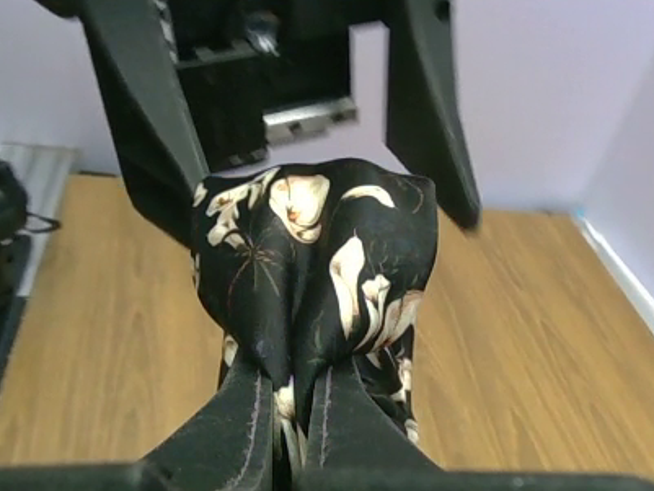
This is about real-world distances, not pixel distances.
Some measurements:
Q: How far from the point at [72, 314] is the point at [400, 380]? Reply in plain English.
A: The distance of the point at [400, 380] from the point at [72, 314] is about 55 cm.
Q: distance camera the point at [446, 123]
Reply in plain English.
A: The camera sees the point at [446, 123] at a depth of 23 cm.
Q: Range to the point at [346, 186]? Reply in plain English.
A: The point at [346, 186] sits 13 cm from the camera.
